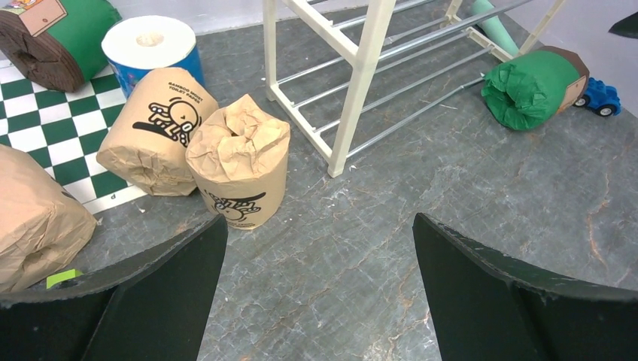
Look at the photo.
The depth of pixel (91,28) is 45.4 centimeters.
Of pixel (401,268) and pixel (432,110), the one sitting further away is pixel (432,110).
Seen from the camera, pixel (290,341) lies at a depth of 34.6 centimeters.
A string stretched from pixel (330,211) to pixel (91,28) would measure 42.3 centimeters.
